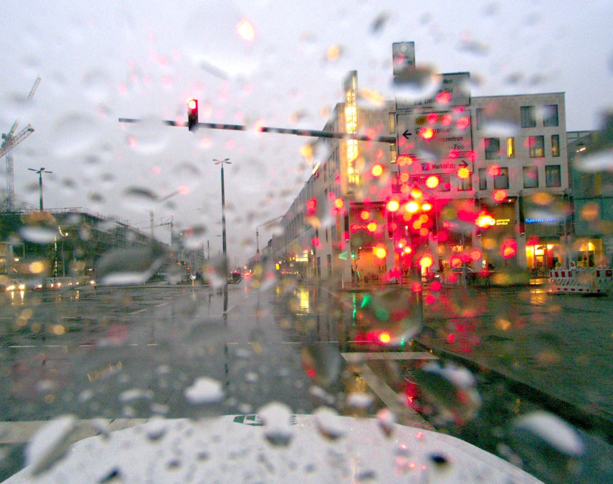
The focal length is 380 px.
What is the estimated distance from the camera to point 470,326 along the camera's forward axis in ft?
32.4

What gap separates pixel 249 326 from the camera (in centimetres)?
1016

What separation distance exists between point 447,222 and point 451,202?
3891 mm

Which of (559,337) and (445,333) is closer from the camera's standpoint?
(559,337)

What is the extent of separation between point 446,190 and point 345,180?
39.3m

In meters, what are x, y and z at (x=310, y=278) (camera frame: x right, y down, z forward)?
(0.29, 5.42, 57.08)

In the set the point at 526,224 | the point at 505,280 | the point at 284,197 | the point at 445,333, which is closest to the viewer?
the point at 445,333

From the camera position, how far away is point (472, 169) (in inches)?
441

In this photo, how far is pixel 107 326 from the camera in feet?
32.3

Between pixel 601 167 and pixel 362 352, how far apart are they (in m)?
58.0

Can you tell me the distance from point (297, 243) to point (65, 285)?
112 ft

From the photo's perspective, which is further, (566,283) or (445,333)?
(566,283)

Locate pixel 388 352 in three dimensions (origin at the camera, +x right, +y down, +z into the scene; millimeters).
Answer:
(1434, 1973, 7021)

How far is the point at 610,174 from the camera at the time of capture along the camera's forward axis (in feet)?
174

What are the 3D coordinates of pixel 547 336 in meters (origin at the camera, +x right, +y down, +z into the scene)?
(4.63, 1.84, 8.02)

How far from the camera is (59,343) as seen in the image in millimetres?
7361

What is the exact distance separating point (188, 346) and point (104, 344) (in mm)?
1848

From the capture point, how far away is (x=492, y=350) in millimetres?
6888

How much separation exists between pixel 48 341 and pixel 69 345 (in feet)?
2.22

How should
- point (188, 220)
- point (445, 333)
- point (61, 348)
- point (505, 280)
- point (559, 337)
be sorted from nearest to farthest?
point (61, 348) < point (559, 337) < point (445, 333) < point (505, 280) < point (188, 220)

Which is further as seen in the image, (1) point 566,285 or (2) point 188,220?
(2) point 188,220

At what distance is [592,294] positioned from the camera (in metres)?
16.4

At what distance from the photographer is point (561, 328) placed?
885 centimetres
